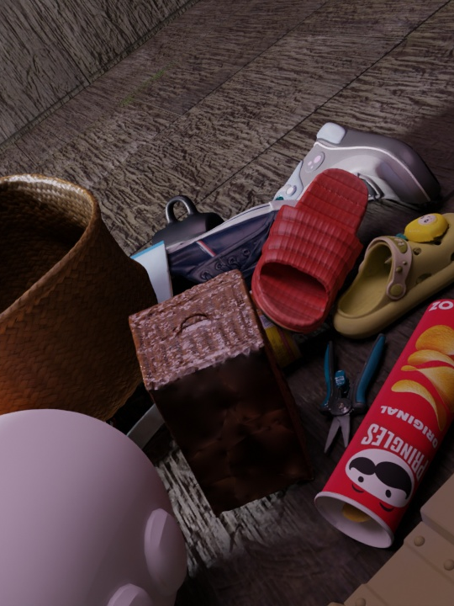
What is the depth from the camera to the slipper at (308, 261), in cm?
87.0
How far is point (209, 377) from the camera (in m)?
0.662
